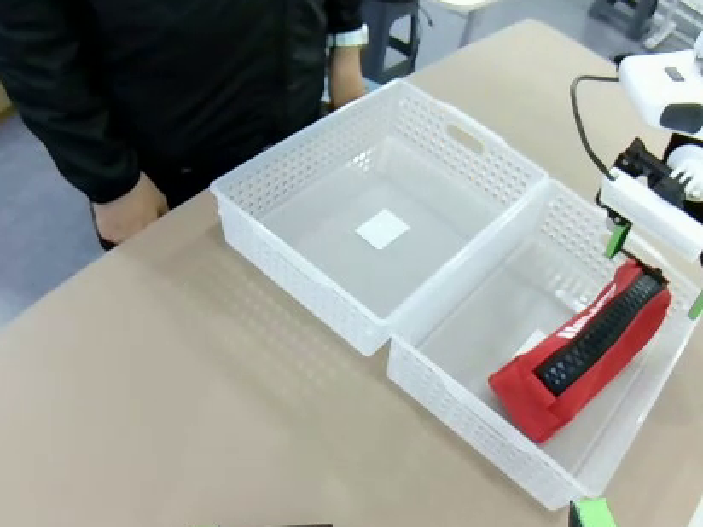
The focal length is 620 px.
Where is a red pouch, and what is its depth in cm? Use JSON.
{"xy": [546, 382], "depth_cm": 47.5}
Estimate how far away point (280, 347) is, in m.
0.553
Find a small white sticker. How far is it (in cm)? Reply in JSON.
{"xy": [384, 225], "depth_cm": 64.7}
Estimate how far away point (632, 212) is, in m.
0.359
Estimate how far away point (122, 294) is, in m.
0.558
